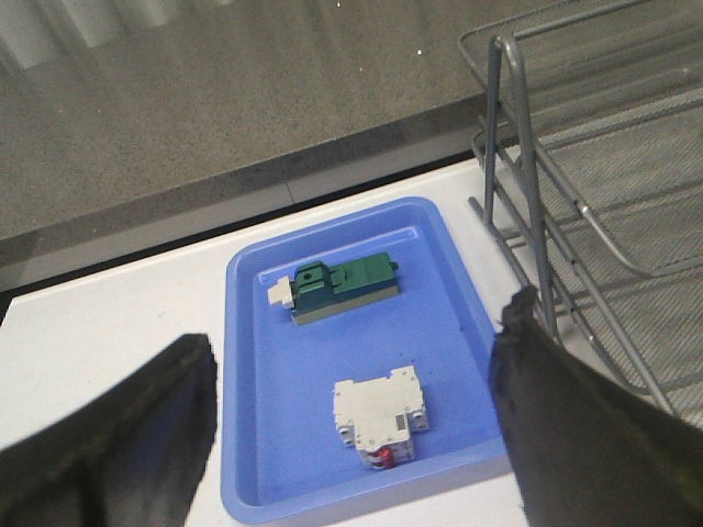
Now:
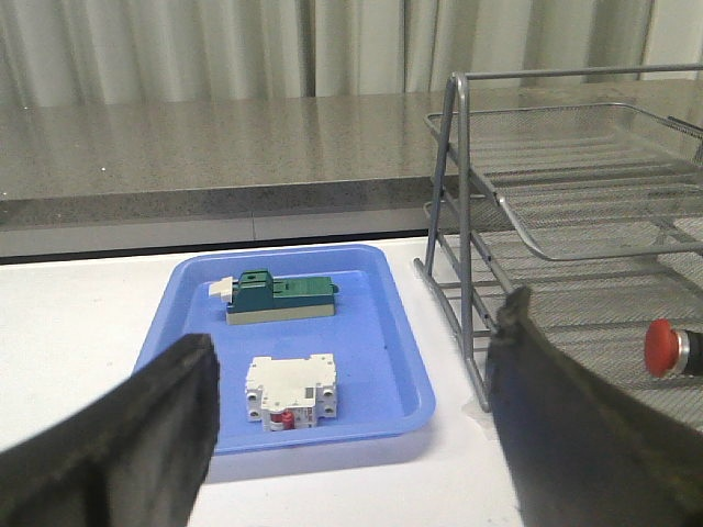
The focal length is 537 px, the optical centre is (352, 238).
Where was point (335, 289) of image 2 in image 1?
[395, 266]
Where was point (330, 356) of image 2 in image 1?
[410, 369]
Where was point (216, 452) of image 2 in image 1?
[328, 505]
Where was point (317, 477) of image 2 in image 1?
[427, 503]
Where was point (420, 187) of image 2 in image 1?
[460, 111]
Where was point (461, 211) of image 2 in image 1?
[529, 201]
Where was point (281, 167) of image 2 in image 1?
[302, 116]
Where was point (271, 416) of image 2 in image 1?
[369, 454]
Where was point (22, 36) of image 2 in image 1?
out of view
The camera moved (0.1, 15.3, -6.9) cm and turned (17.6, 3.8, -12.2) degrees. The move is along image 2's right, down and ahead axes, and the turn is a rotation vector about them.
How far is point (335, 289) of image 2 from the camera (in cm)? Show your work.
Match in image 1: (395, 266)
Lens distortion: small
Without the rotation = (395, 266) rotated by (-17.6, -3.8, 12.2) degrees = (335, 443)
Shift in y = 443 - 289 = 154 px
Pixels from centre = 443 - 238 = 205 px
Depth = (focal length * move down - pixels from centre * move ahead) / shift = (537 * 15.3 - 205 * (-6.9)) / 154 = (8216.1 - (-1414.5)) / 154 = 9630.6 / 154 = 62.5 cm
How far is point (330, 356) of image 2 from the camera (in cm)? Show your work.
Match in image 1: (410, 369)
Lens distortion: small
Without the rotation = (410, 369) rotated by (-17.6, -3.8, 12.2) degrees = (328, 570)
Shift in y = 570 - 356 = 214 px
Pixels from centre = 570 - 238 = 332 px
Depth = (focal length * move down - pixels from centre * move ahead) / shift = (537 * 15.3 - 332 * (-6.9)) / 214 = (8216.1 - (-2290.8)) / 214 = 10506.9 / 214 = 49.1 cm
